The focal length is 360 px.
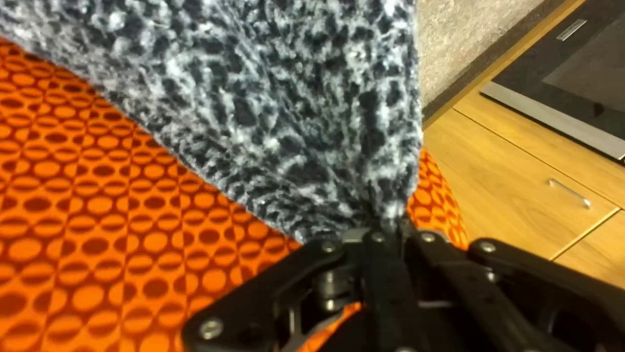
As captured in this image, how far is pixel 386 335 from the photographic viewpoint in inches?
2.95

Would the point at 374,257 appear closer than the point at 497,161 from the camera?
Yes

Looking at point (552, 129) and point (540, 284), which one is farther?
point (552, 129)

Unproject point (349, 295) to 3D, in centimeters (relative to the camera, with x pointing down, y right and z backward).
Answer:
(4.1, 1.2, -12.5)

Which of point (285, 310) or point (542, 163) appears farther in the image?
point (542, 163)

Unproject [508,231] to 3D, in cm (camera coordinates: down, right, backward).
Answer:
(13.5, 48.6, -89.3)

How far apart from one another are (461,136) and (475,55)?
357 millimetres

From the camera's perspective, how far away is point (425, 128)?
4.088ft

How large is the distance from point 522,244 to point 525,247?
1.0cm

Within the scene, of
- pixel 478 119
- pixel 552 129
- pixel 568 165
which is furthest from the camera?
pixel 478 119

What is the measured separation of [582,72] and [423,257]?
1218mm

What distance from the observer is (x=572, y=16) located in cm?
116.6

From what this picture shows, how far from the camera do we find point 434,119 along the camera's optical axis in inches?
49.26

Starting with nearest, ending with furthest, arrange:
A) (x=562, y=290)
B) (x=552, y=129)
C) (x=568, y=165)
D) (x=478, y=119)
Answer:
1. (x=562, y=290)
2. (x=568, y=165)
3. (x=552, y=129)
4. (x=478, y=119)

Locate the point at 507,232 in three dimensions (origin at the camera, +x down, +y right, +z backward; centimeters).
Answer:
(14.0, 48.2, -89.2)

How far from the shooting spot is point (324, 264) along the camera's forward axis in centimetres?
11.2

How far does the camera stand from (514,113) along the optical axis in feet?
3.524

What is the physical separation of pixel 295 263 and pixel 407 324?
0.137 feet

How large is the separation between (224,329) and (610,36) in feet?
4.540

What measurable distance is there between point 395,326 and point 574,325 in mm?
58

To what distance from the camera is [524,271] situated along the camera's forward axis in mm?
106

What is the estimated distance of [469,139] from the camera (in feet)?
3.661

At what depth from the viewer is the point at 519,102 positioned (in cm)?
108.3
